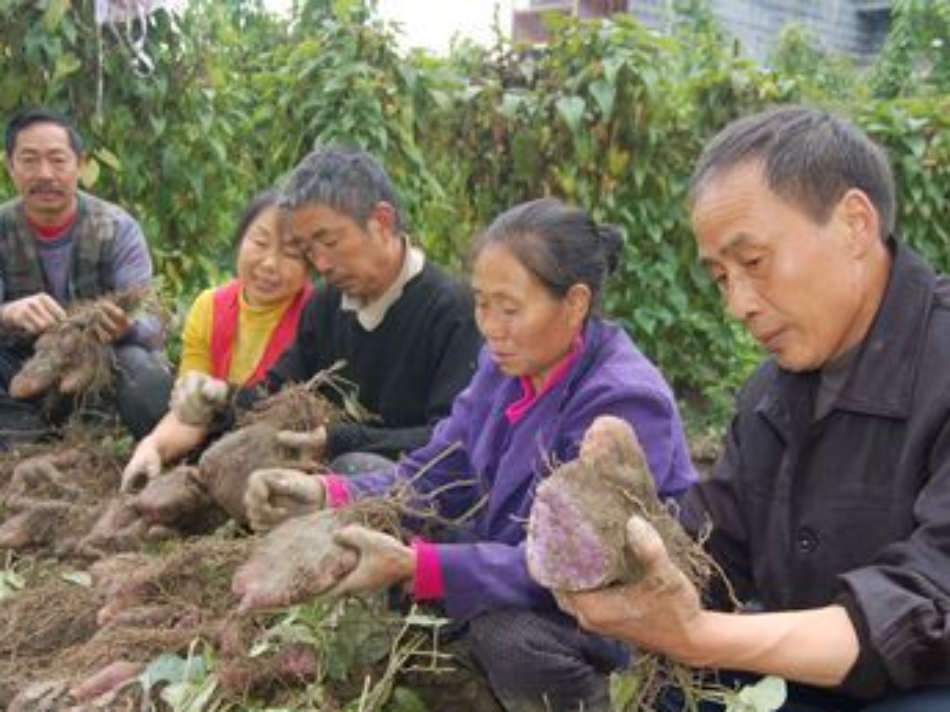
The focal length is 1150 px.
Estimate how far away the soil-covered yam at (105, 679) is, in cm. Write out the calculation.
Opposite edges: (71, 699), (142, 663)
Actual span ≈ 15.3 cm
Span in pixels = √((142 - 71)² + (699 - 663)²) = 80 px
Depth = focal length × actual span / span in pixels = 1150 × 15.3 / 80 = 219.9 cm
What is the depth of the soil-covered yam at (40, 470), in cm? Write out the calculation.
Opposite edges: (9, 488), (77, 483)
Actual span ≈ 20.4 cm
Span in pixels = √((77 - 9)² + (488 - 483)²) = 68 px
Depth = focal length × actual span / span in pixels = 1150 × 20.4 / 68 = 345.0 cm
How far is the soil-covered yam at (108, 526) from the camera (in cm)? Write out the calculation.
Opposite edges: (61, 554), (130, 496)
Actual span ≈ 23.8 cm
Span in pixels = √((130 - 61)² + (554 - 496)²) = 90 px
Depth = focal length × actual span / span in pixels = 1150 × 23.8 / 90 = 304.1 cm
